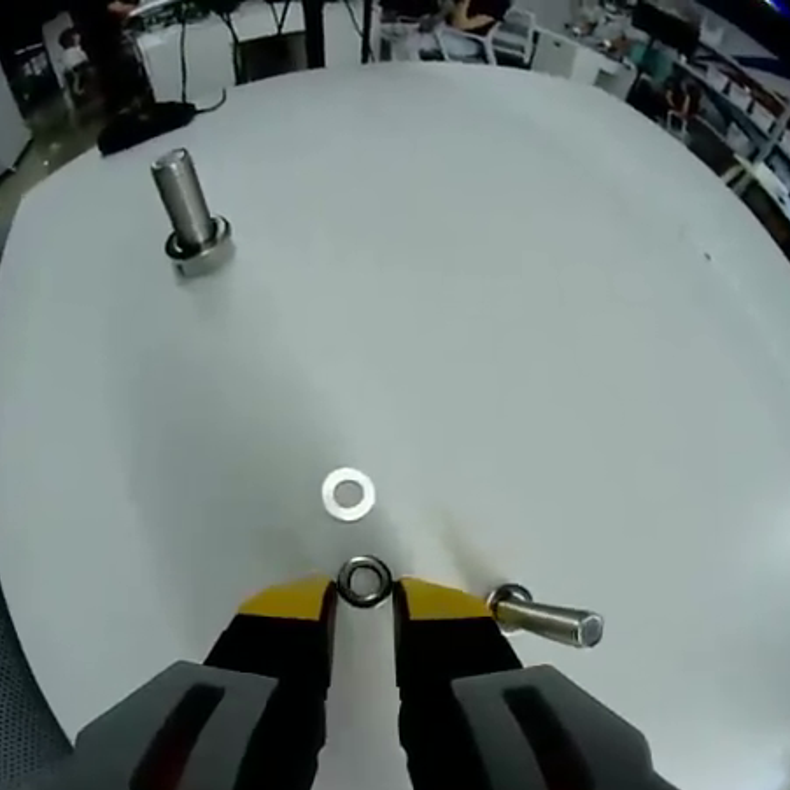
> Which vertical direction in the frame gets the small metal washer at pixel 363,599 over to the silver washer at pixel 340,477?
up
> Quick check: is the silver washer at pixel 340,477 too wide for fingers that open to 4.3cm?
no
